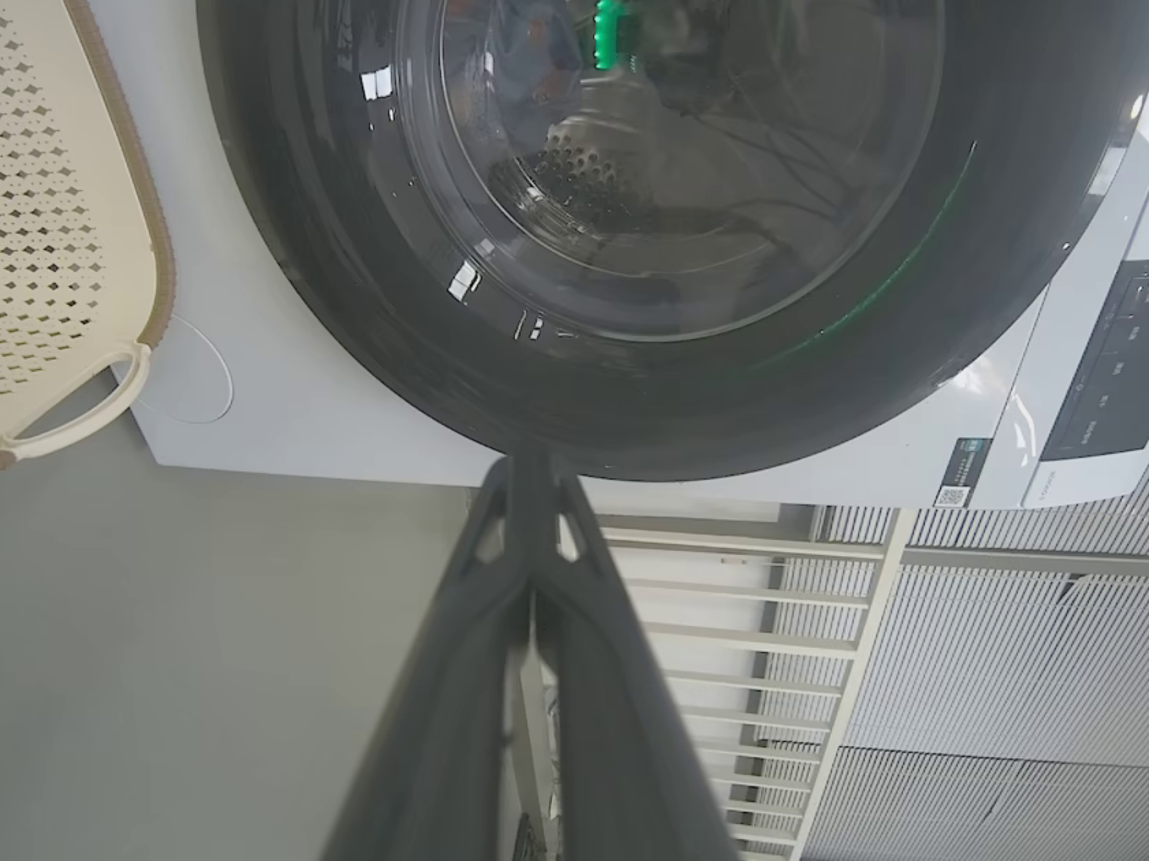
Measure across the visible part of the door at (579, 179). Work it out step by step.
Real span ≈ 43.6 cm
Endpoints: (237, 179), (1093, 179)
Span in the image = 1093 − 237 = 856 px
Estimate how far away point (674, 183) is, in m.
0.411
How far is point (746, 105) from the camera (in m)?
0.380
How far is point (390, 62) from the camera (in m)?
0.369
